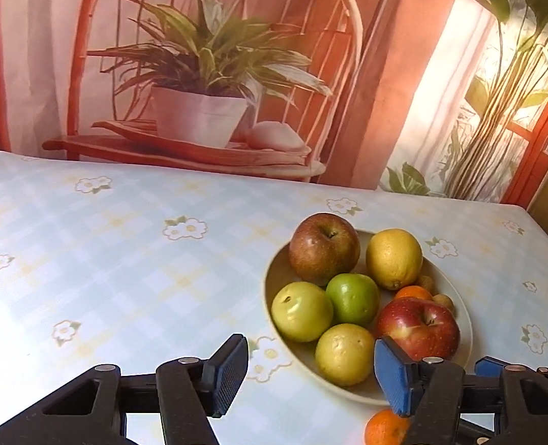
How far away from the viewer does the red apple near (419, 326) sit, in centimetres?
25.6 cm
What distance separates the red apple near (419, 326) from the point at (171, 233), in centimetres?
24.7 cm
how far away is the point at (75, 411) from the camera in this shot
Use centimetres.
7.5 cm
Is the point at (401, 77) at less than 26 cm from the camera?
No
depth check: the point at (352, 431) beyond the point at (195, 216)?
No
From this vantage point, how far off is the point at (323, 77), in centimetres?
51.5 cm
